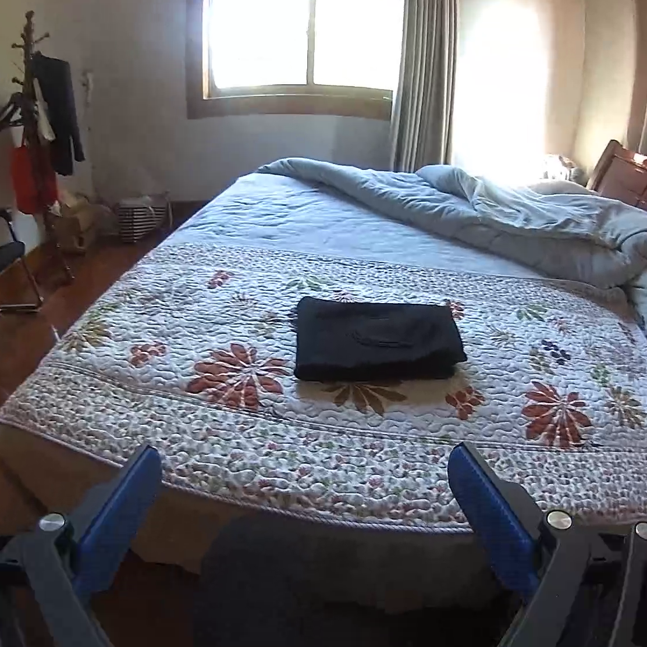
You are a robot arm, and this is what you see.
max dimension of the black pants ... 31.7 centimeters
distance from camera to the coat stand ... 135.4 centimeters
camera-nearest of the grey duvet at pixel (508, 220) and the black pants ... the black pants
